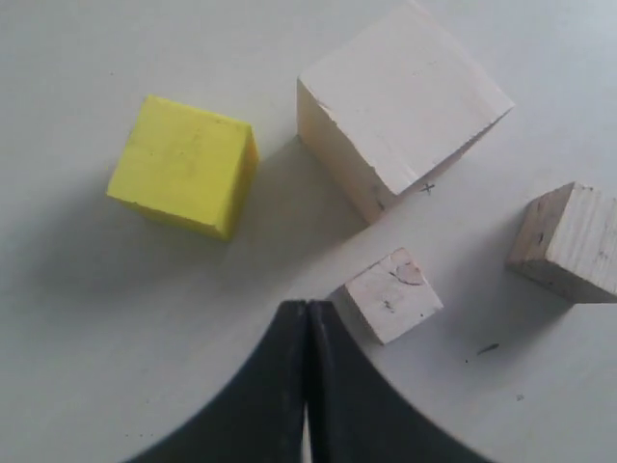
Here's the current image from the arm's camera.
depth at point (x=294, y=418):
7.0 cm.
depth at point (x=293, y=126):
31.9 cm.
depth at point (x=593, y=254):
25.4 cm.
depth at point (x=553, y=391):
28.5 cm.
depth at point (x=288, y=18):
33.8 cm.
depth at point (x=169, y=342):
28.5 cm.
